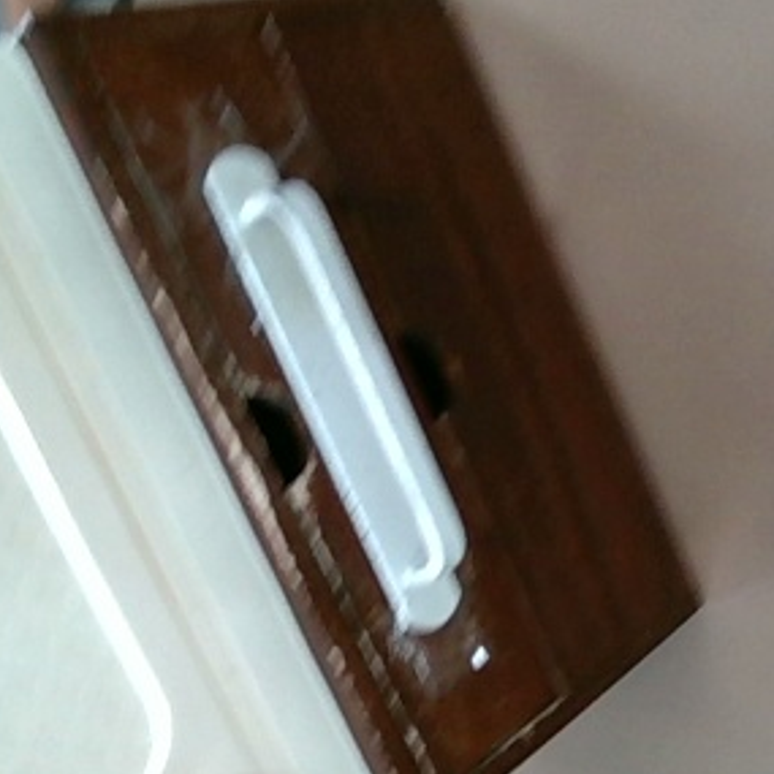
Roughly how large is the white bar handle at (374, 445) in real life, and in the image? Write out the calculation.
True size ≈ 21.1 cm
Edge pixels: (241, 148), (450, 614)
Size in the image = √((450 - 241)² + (614 - 148)²) = 511 px
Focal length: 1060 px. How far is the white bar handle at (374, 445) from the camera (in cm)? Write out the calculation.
Depth = focal length · true size / size in the image = 1060 · 21.1 / 511 = 43.8 cm
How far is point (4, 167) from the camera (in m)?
0.378
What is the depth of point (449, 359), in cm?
48.3
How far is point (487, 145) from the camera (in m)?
0.523
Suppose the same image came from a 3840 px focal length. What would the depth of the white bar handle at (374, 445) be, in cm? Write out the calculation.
Depth = focal length · true size / size in the image = 3840 · 21.1 / 511 = 158.6 cm
